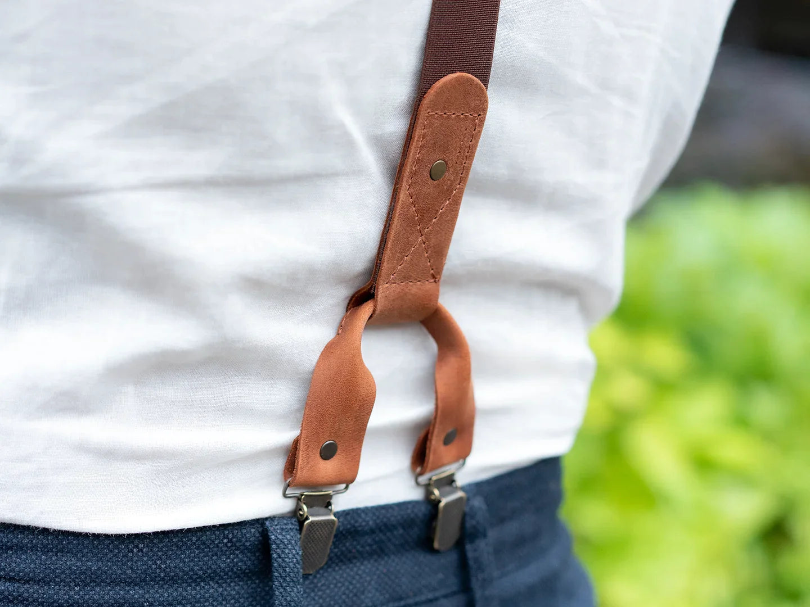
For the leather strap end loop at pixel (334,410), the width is 2.4 centimeters.
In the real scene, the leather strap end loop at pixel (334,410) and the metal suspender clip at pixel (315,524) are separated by 4.6 centimeters, point to point.
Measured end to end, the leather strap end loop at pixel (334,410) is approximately 7.3 centimeters.
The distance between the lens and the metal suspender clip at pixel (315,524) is 49.0 centimeters.
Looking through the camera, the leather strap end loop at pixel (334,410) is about 48.7 centimeters away.
